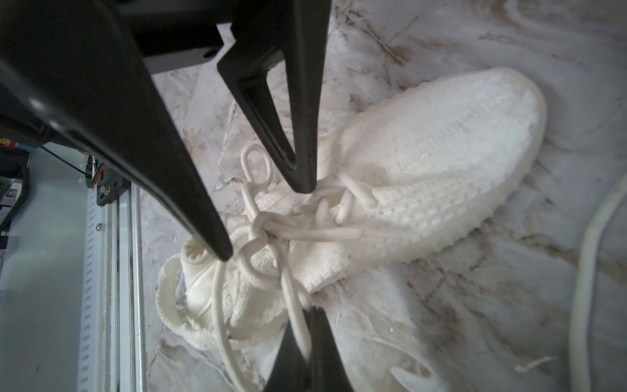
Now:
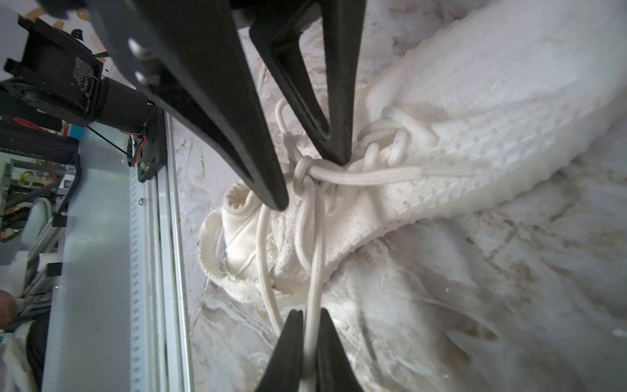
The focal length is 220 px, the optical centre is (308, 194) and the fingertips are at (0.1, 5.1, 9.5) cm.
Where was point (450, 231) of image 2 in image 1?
[394, 275]
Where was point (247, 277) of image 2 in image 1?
[204, 325]
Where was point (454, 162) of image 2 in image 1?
[390, 222]
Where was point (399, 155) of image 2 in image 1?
[345, 215]
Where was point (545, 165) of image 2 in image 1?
[462, 227]
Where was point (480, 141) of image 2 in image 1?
[409, 208]
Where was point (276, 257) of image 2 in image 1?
[232, 307]
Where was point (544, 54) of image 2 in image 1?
[458, 136]
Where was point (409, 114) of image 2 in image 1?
[355, 176]
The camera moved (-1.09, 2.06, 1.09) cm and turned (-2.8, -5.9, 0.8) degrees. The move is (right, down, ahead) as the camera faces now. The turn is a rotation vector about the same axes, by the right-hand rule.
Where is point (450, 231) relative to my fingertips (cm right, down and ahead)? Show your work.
Match in image 1: (394, 275)
Lens distortion: small, but non-square pixels can throw off triangulation
Estimated depth ~ 12.3 cm
Right of the camera ~ 7.9 cm
Down from the camera ~ 1.9 cm
Offset = (right, down, depth) - fingertips = (7.9, 1.9, 12.3) - (0.1, 5.1, 9.5) = (7.8, -3.2, 2.8) cm
Between the fingers? no
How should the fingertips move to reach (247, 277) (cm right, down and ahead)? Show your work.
Match in image 1: (204, 325)
Lens distortion: small, but non-square pixels can throw off triangulation
Estimated depth ~ 11.6 cm
Right of the camera ~ -3.2 cm
Down from the camera ~ 4.1 cm
Offset = (right, down, depth) - fingertips = (-3.2, 4.1, 11.6) - (0.1, 5.1, 9.5) = (-3.3, -1.0, 2.1) cm
Between the fingers? no
